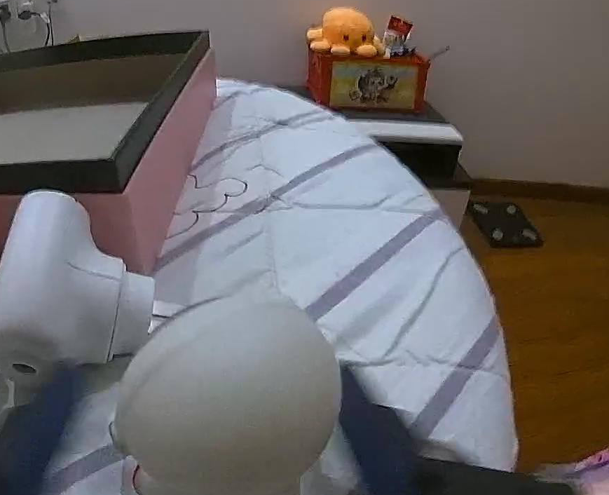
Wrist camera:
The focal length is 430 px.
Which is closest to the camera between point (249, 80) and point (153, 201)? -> point (153, 201)
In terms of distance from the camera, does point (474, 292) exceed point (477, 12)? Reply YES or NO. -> NO
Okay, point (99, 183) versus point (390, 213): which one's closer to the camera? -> point (99, 183)
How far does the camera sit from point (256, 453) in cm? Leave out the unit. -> 7.0
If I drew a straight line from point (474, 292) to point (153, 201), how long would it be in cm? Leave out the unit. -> 14.1
